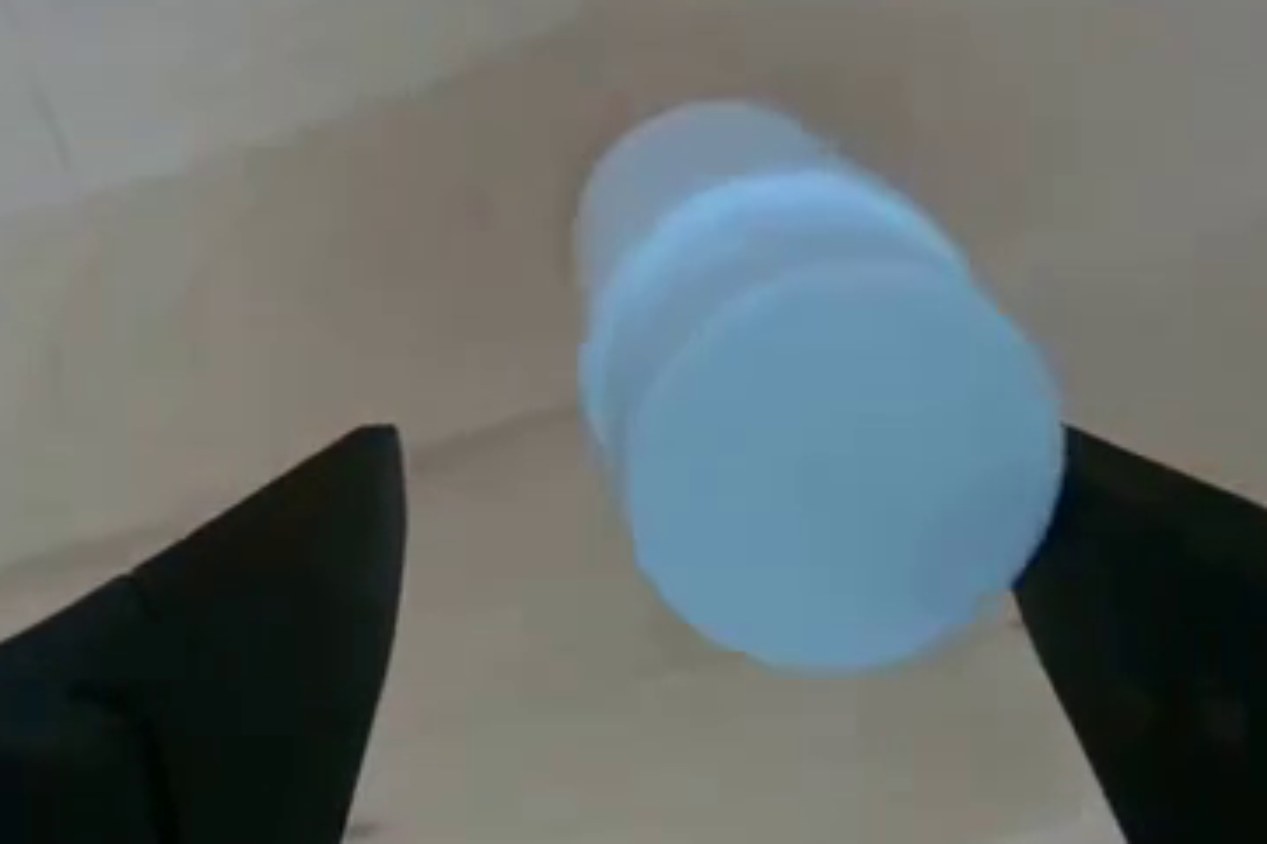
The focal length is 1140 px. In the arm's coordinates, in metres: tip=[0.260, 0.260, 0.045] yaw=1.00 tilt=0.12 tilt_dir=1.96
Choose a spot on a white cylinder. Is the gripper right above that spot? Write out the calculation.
White cylinder: pixel (824, 400)
Spot straight below the gripper: (691, 454)
Offset right in the picture ≈ 0.006 m
Offset up in the picture ≈ 0.015 m
Picture right, in the arm's axes = (cos(yaw), sin(yaw)) = (cos(1.00), sin(1.00)) = (0.540, 0.841)
Picture up, in the arm's axes = (-sin(yaw), cos(yaw)) = (-0.841, 0.540)
Move = offset right × picture right + offset up × picture up = 0.006 × (0.540, 0.841) + 0.015 × (-0.841, 0.540) = (-0.009, 0.013) m
Goal = tip + move = (0.260, 0.260) + (-0.009, 0.013) = (0.251, 0.273) m
Distance to move = √((-0.009)² + 0.013²) = 0.016 m
Lined up (within 0.02 m)? 0.016 < 0.02, so yes
